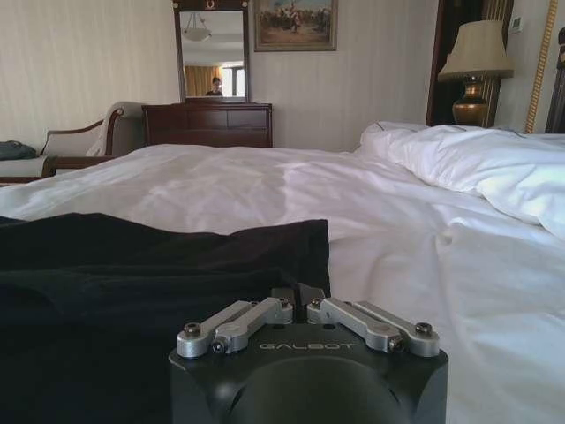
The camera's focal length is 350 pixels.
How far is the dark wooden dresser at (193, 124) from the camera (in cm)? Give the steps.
Real span ~ 114.6 cm
Endpoints: (145, 124), (271, 124)
Span in the image = 271 - 145 = 126 px
Distance from the camera = focal length * real span / span in the image = 350 * 114.6 / 126 = 318.3 cm
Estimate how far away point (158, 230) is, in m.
0.454
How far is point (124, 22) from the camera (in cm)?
331.1
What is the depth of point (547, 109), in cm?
188.1
